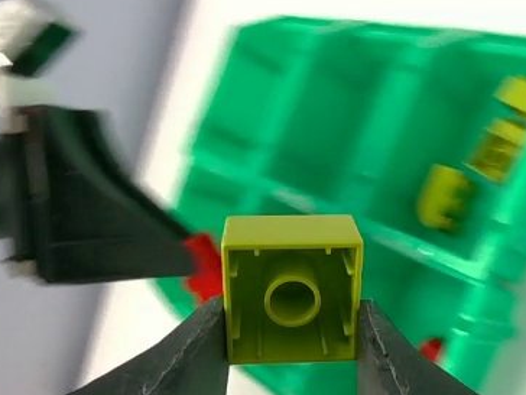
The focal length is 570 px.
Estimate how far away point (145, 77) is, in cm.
84.4
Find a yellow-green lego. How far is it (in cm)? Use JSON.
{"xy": [291, 266], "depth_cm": 13.2}
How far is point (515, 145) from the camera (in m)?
0.406
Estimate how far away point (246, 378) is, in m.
0.585
